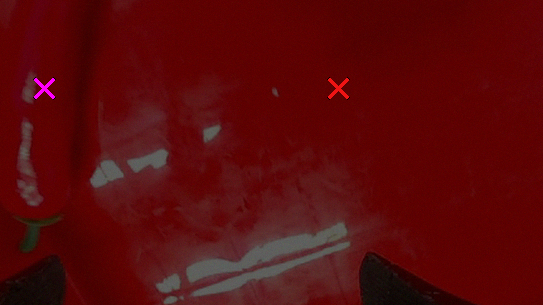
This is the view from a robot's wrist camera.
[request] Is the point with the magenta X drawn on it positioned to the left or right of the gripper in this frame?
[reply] left
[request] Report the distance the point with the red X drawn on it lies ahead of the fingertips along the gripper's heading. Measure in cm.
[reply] 7.6 centimetres
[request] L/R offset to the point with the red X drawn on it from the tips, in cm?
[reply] 5.2 centimetres to the right
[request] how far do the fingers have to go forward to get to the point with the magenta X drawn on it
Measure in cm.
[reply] 7.4 centimetres
